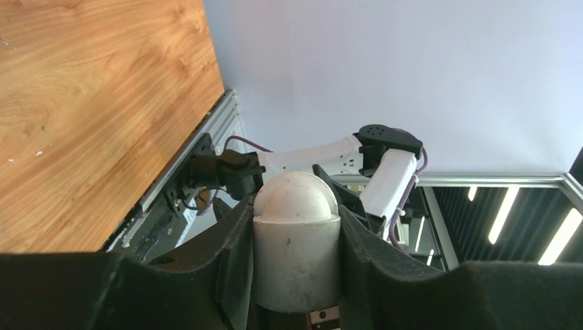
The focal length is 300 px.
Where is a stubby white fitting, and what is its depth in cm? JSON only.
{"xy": [296, 220], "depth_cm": 10.5}
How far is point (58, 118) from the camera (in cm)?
31.2
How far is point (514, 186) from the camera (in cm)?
86.3
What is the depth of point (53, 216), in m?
0.307
